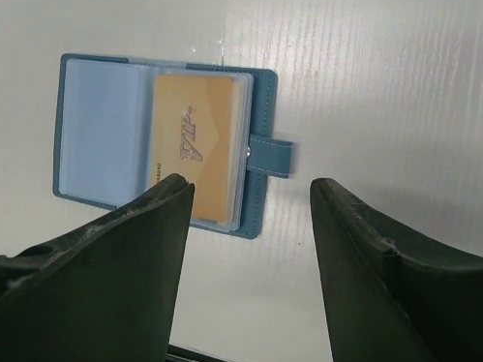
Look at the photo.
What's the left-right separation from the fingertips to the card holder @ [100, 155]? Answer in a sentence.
Laterally, the card holder @ [100, 155] lies away from the gripper tips by 4.1 inches to the left.
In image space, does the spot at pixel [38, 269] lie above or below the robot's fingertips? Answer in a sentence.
In the picture, the spot at pixel [38, 269] is below the robot's fingertips.
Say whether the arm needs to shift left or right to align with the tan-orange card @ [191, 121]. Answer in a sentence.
The lateral correction needed for the tan-orange card @ [191, 121] is to the left.
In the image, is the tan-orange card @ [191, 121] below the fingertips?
No.
